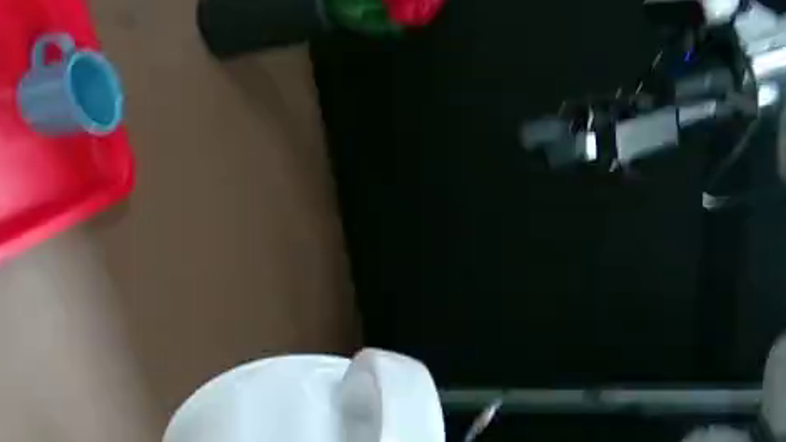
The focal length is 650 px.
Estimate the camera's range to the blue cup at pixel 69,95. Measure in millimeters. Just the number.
592
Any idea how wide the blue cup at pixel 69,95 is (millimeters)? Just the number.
93
